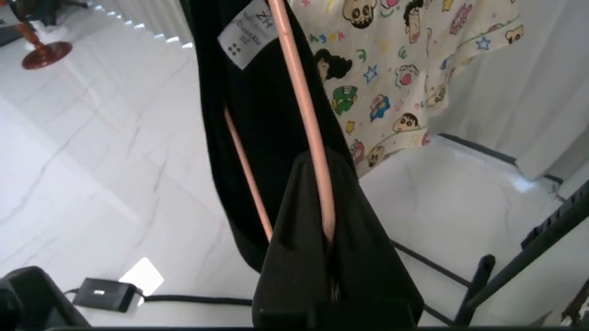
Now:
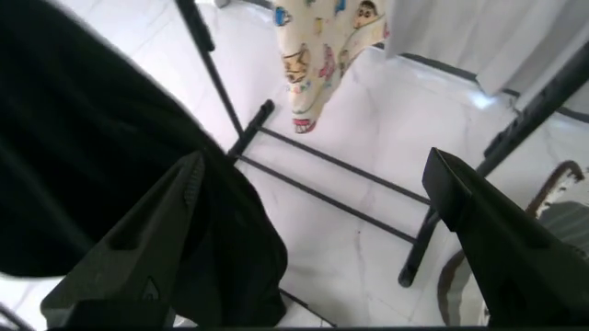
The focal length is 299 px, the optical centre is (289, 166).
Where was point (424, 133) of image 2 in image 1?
[463, 213]
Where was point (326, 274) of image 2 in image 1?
out of view
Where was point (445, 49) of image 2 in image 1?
[483, 133]
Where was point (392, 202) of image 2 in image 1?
[429, 280]
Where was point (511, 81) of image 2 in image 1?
[551, 169]
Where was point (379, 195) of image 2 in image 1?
[416, 271]
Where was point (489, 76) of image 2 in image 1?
[528, 162]
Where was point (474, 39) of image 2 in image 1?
[511, 127]
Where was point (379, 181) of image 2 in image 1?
[416, 257]
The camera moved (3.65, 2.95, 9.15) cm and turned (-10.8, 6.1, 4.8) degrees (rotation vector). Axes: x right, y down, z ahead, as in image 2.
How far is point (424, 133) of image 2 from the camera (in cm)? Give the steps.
In image 1: (463, 213)
Lens distortion: small
Corrected for the turn = (463, 213) rotated by (10.8, -6.1, -4.8) degrees = (422, 143)
Parallax in y = 143 - 133 = 10 px
Pixels from centre = 143 - 166 = -23 px
Depth = (focal length * move down - pixels from centre * move ahead) / parallax = (299 * 2.95 - (-23) * 9.15) / 10 = (882.05 - (-210.45)) / 10 = 1092.5 / 10 = 109.2 cm
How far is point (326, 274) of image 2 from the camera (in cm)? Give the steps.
In image 1: out of view, so can't triangulate
Depth by eye ~ 91.6 cm
